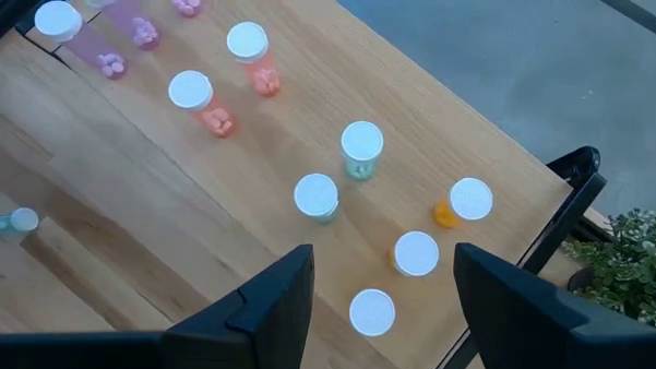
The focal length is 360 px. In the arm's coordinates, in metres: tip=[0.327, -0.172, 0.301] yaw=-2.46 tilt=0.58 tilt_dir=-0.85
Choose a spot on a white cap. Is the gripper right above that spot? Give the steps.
White cap: pixel (372, 309)
Where the gripper would land: (376, 269)
Gap right in the picture ≈ -0.004 m
Gap up in the picture ≈ -0.024 m
Picture right, in the arm's axes = (cos(yaw), sin(yaw)) = (cos(-2.46), sin(-2.46)) = (-0.777, -0.630)
Picture up, in the arm's axes = (-sin(yaw), cos(yaw)) = (0.630, -0.777)
Move = gap right × picture right + gap up × picture up = -0.004 × (-0.777, -0.630) + (-0.024) × (0.630, -0.777) = (-0.012, 0.021) m
New position = tip + move = (0.327, -0.172) + (-0.012, 0.021) = (0.315, -0.151) m
Length of the move = √((-0.012)² + 0.021²) = 0.024 m
Lined up (within 0.02 m)? 0.024 ≥ 0.02, so no
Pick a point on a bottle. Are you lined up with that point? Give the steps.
Bottle: pixel (248, 42)
Where the gripper would land: (376, 269)
Gap right in the picture ≈ -0.084 m
Gap up in the picture ≈ 0.146 m
Picture right, in the arm's axes = (cos(yaw), sin(yaw)) = (cos(-2.46), sin(-2.46)) = (-0.777, -0.630)
Picture up, in the arm's axes = (-sin(yaw), cos(yaw)) = (0.630, -0.777)
Move = gap right × picture right + gap up × picture up = -0.084 × (-0.777, -0.630) + 0.146 × (0.630, -0.777) = (0.157, -0.061) m
New position = tip + move = (0.327, -0.172) + (0.157, -0.061) = (0.484, -0.233) m
Length of the move = √(0.157² + (-0.061)²) = 0.168 m
Lined up (within 0.02 m)? 0.168 ≥ 0.02, so no
